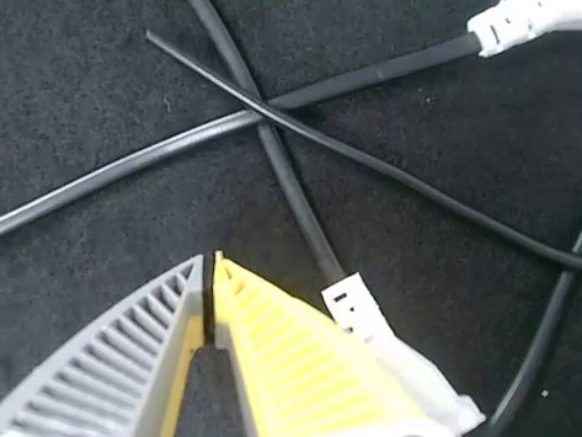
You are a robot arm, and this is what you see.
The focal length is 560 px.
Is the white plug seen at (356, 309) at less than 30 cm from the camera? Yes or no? Yes
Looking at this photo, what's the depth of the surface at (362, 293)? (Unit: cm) 13.3 cm, roughly.
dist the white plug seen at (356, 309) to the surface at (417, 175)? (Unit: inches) Roughly 1.4 in in a straight line.
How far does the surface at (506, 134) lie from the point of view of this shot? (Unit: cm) 13.6 cm from the camera.
